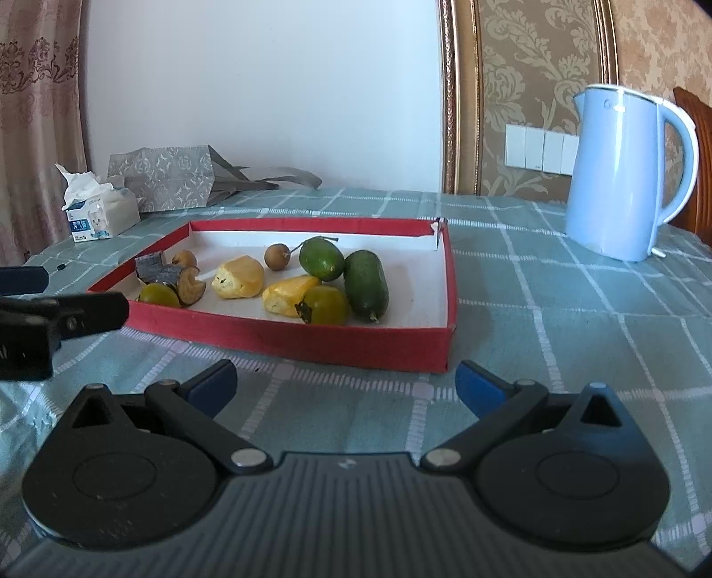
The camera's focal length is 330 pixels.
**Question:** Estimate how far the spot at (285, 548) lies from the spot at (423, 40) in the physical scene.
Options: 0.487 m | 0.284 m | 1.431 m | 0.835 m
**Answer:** 0.835 m

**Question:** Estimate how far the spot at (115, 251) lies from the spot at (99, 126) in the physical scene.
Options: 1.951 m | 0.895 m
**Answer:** 0.895 m

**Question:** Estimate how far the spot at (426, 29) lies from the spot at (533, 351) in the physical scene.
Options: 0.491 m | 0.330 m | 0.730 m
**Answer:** 0.730 m

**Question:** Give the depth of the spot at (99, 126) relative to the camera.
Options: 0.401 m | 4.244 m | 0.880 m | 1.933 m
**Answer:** 0.880 m

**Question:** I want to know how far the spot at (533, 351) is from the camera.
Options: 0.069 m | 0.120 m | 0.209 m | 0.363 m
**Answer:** 0.209 m

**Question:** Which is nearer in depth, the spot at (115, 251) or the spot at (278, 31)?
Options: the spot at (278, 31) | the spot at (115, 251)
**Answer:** the spot at (115, 251)

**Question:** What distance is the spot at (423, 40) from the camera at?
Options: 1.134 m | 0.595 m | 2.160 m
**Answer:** 0.595 m

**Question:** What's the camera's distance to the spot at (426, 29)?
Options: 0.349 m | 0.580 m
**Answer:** 0.580 m

